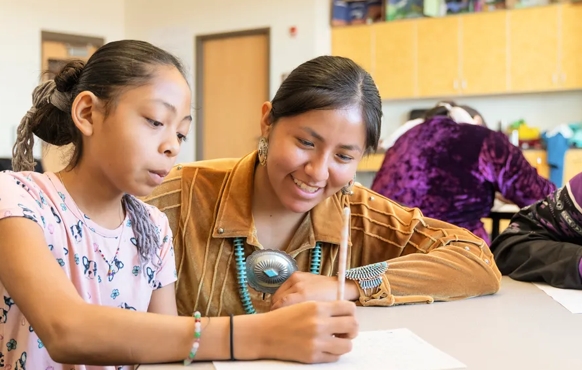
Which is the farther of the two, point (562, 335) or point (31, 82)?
point (31, 82)

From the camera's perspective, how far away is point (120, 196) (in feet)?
4.00

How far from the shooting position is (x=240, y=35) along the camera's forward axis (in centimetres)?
809

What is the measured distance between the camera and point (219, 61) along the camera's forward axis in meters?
8.27

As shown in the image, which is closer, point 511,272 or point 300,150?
point 300,150

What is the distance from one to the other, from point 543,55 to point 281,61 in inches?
96.7

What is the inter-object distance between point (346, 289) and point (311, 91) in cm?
35

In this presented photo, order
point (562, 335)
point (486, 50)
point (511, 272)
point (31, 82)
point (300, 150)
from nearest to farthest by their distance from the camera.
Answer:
point (562, 335) → point (300, 150) → point (511, 272) → point (486, 50) → point (31, 82)

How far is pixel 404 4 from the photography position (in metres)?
7.16

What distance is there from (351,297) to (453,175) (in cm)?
146

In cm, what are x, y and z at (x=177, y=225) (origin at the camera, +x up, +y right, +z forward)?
(-8, -21, 149)

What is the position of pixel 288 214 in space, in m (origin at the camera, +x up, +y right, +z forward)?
(-0.06, -0.01, 1.53)

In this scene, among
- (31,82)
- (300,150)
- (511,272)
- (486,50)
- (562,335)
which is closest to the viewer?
(562,335)

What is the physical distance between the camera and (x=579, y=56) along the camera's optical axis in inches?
246

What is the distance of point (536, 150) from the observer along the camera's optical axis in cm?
650

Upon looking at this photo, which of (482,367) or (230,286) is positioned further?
(230,286)

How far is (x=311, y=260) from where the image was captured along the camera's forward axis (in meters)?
1.51

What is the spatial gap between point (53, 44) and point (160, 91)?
758 cm

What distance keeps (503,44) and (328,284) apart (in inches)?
226

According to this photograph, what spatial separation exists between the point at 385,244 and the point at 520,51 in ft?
17.6

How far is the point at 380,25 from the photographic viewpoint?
7193 millimetres

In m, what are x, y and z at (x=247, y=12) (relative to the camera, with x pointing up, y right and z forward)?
(1.69, -0.43, 7.95)

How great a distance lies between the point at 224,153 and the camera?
27.5 ft
